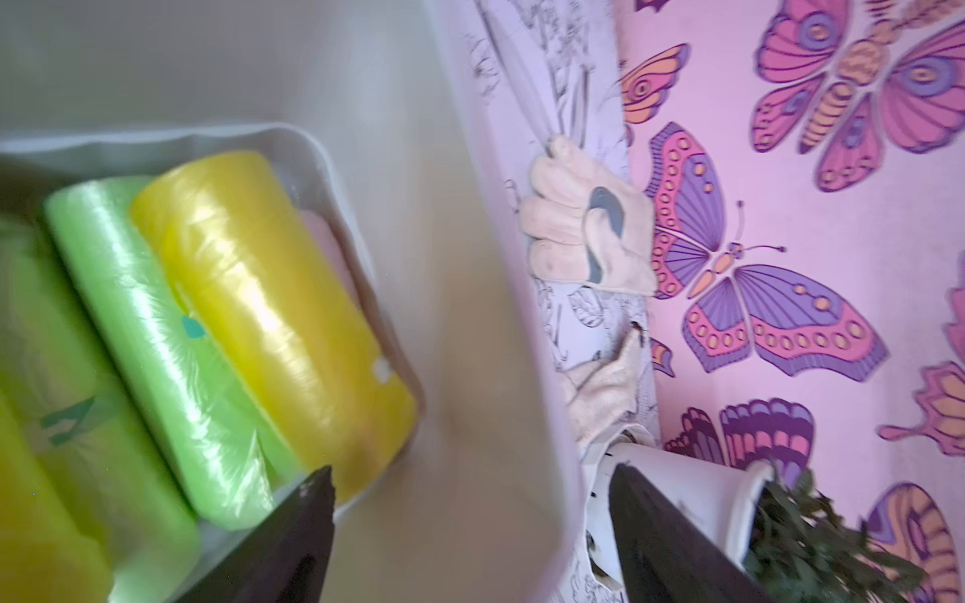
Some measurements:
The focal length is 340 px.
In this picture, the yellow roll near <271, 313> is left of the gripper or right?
left
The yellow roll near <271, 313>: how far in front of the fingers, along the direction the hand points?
around 45 mm
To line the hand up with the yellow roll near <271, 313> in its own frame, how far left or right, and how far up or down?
left: 75 mm, up: 27 mm
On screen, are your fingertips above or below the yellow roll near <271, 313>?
below
